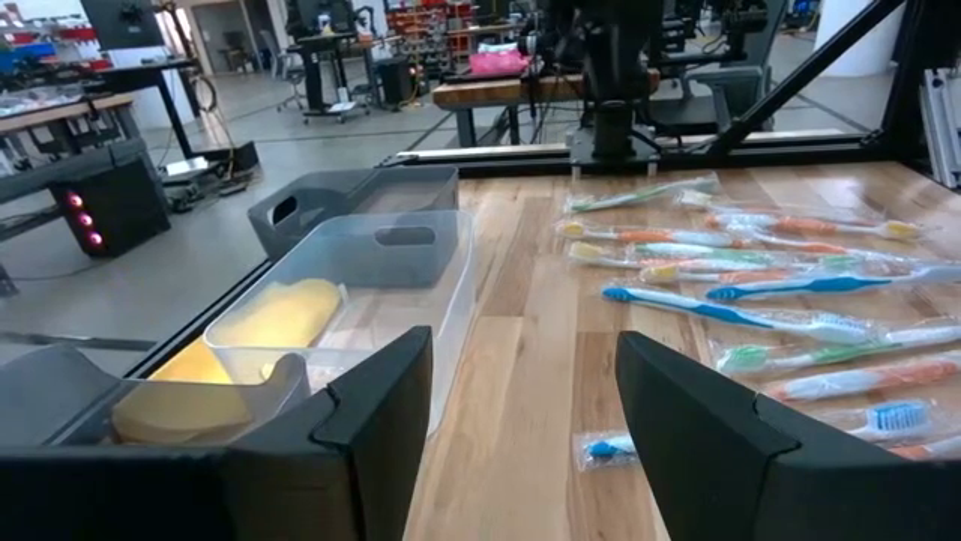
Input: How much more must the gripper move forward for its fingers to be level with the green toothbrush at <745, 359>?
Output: Approx. 0.186 meters.
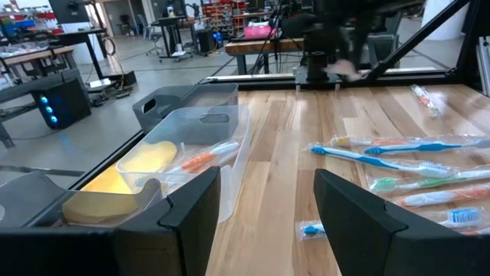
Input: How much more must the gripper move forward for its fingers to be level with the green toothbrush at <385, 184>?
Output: Approx. 0.183 meters.
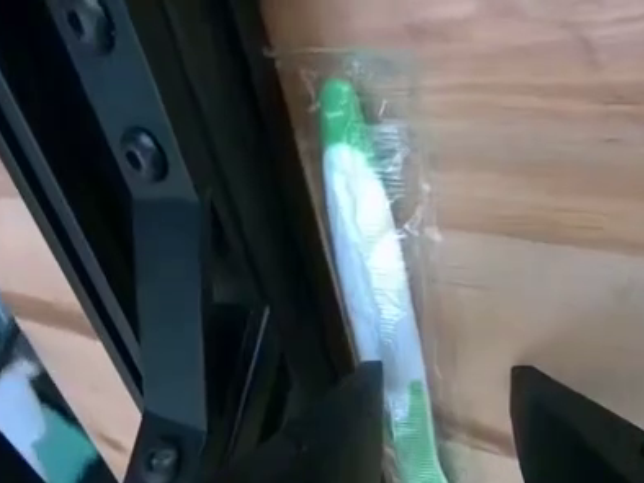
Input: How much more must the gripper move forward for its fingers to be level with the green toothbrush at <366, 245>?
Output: Approx. 0.009 meters.
